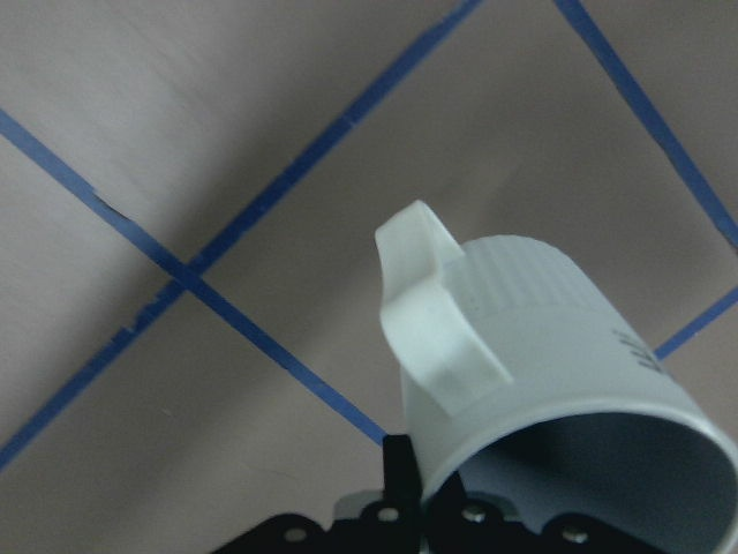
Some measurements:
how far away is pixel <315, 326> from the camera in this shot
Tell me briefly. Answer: 30.9 cm, roughly.
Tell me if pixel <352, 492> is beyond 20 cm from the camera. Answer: Yes
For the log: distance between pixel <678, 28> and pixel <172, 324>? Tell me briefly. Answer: Close to 31.2 cm.
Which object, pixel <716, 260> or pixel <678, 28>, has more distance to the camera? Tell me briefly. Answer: Pixel <716, 260> is further away.
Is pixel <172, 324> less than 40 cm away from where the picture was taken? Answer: Yes
